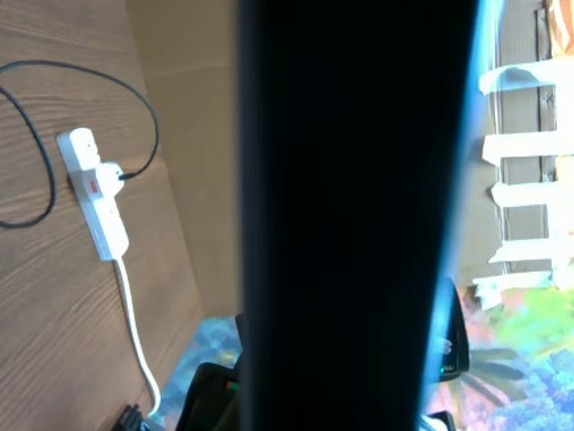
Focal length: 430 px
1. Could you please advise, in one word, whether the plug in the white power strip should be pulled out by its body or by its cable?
Body
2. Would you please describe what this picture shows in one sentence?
A white power strip with a black cable plugged into it lies on a brown wood-grain surface, while a large dark shape blocks the middle of the view and strips of white tape and a colourful patterned area appear on the right.
3. What's the camera depth reading for the socket at (96,201)? Measure in inches.
I'd say 25.8 inches.
4. Find the real distance, not the image one, between the socket at (96,201) and pixel (134,42). Measure in inches.
Close to 17.9 inches.
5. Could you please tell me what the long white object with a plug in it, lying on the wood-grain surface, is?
A power strip
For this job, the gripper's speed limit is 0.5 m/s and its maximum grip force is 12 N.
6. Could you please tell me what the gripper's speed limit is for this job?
The gripper's speed limit is 0.5 m/s.
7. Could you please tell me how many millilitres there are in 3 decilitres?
300 millilitres
